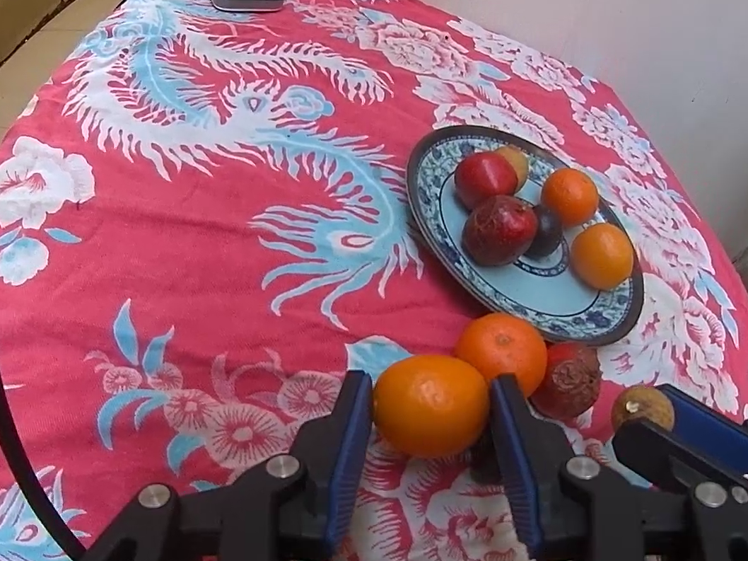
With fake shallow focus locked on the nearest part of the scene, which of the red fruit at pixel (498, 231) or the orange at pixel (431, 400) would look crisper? the orange
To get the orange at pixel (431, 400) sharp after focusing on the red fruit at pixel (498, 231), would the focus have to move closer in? yes
